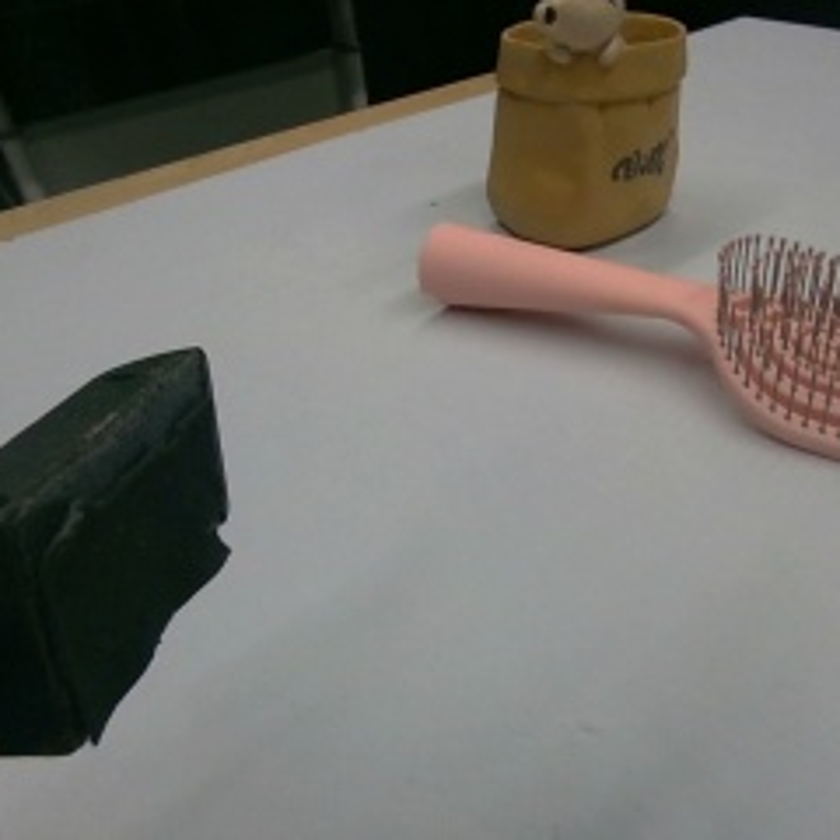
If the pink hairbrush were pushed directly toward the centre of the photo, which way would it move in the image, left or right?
left
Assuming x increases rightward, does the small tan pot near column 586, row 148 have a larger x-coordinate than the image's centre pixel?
yes
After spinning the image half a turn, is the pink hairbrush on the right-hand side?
no
